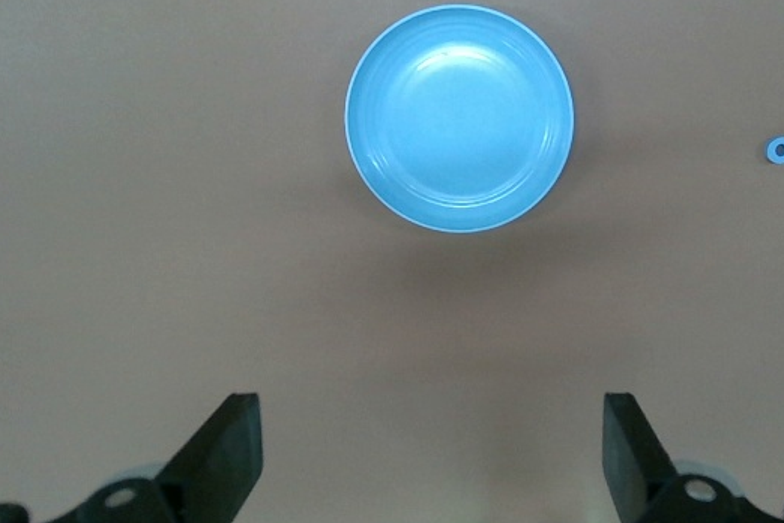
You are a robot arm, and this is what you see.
Question: Let's figure out how wide the blue plate is. (Unit: inches)
Answer: approximately 7.7 inches

Question: The blue plate — depth? (Unit: inches)
Answer: approximately 20.2 inches

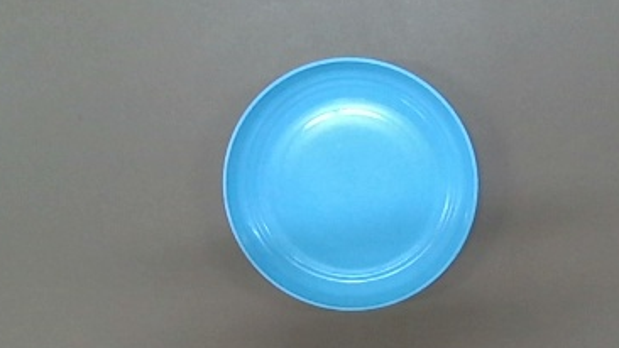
Question: The blue plate — depth? (Unit: inches)
Answer: approximately 20.5 inches

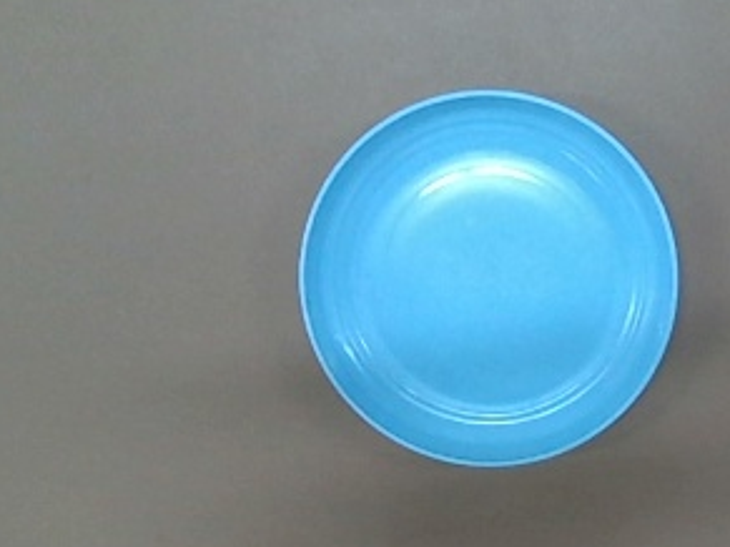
Question: The blue plate — depth? (Unit: inches)
Answer: approximately 20.5 inches

